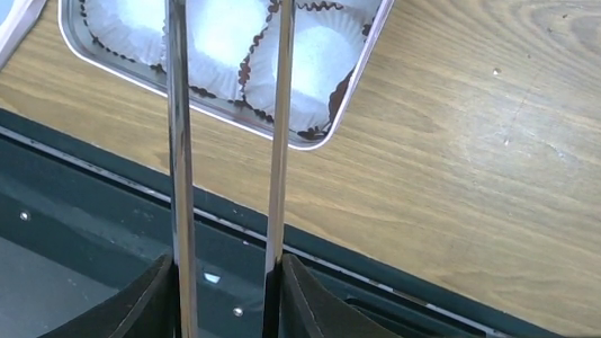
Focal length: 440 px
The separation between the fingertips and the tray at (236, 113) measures 15.7 cm.
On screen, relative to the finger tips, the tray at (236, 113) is higher.
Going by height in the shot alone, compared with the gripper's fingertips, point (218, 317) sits lower.
